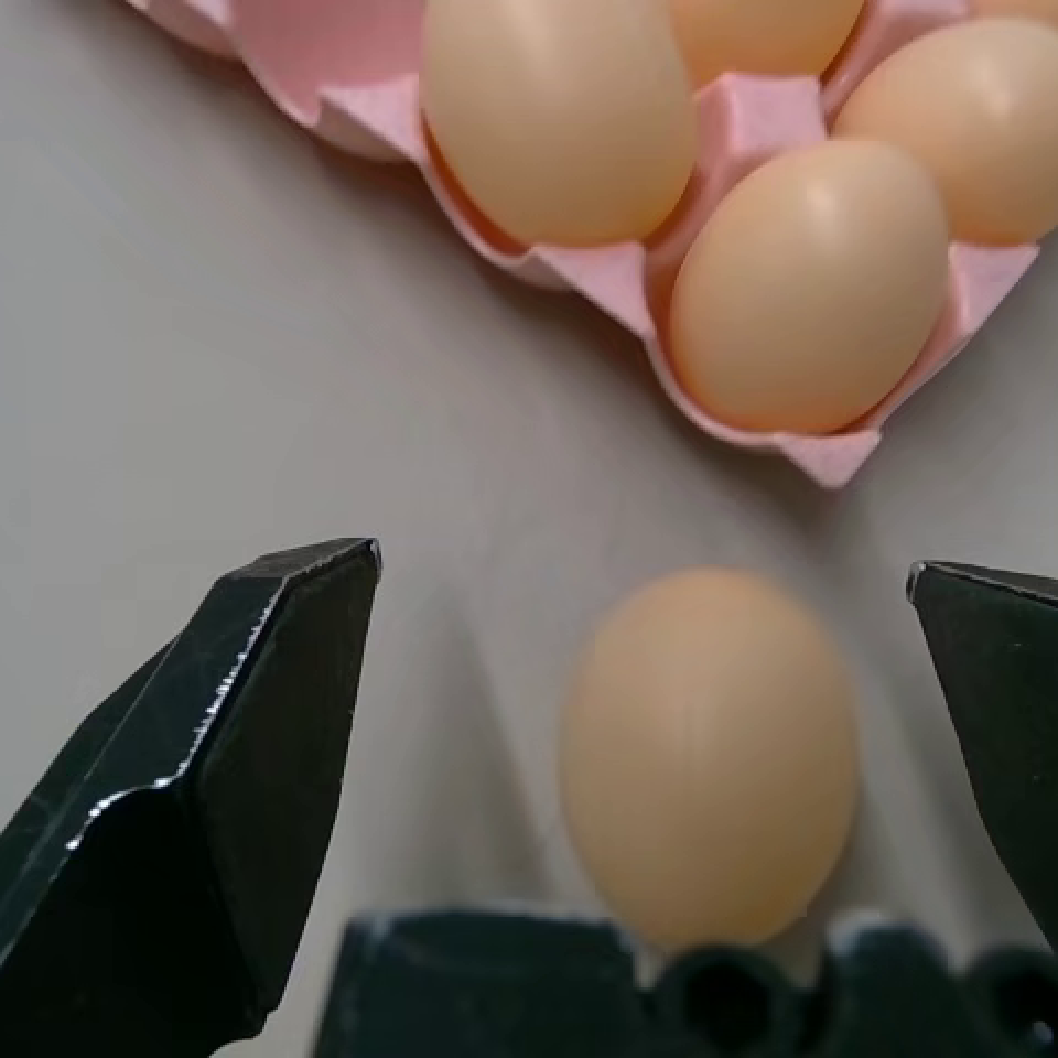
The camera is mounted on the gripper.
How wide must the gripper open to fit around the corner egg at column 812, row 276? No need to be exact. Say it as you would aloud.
four centimetres
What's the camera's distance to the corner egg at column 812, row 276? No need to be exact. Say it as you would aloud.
thirteen centimetres
